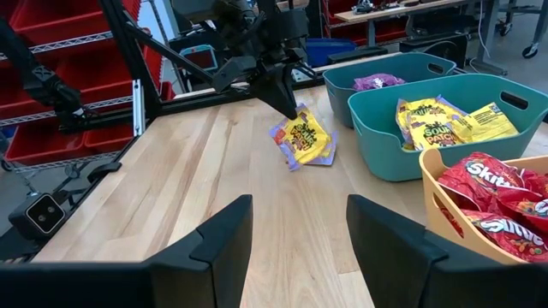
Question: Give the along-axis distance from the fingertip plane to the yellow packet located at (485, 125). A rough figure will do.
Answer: ~9 inches

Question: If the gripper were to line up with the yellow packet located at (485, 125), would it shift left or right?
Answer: right

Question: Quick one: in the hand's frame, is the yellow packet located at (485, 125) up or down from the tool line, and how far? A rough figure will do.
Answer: down 1 inch

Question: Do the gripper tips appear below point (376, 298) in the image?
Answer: no

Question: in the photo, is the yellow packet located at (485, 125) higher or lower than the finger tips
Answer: higher

